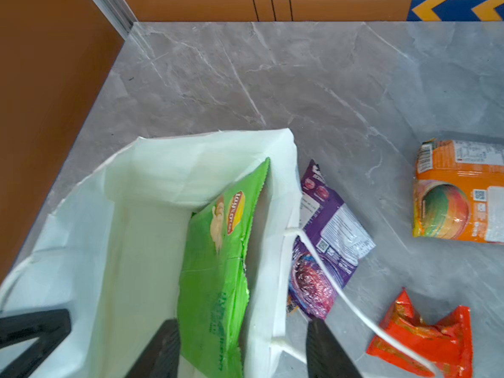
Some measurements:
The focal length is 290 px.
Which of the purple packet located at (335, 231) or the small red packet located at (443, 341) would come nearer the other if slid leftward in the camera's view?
the small red packet
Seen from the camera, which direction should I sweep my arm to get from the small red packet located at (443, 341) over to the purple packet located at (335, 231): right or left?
left
